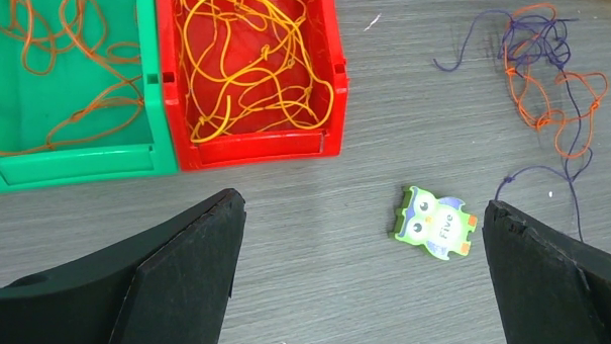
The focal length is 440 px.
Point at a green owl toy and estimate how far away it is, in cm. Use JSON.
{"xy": [432, 222], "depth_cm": 37.5}
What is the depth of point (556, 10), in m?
0.464
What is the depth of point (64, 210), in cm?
32.0
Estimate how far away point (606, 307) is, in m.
0.072
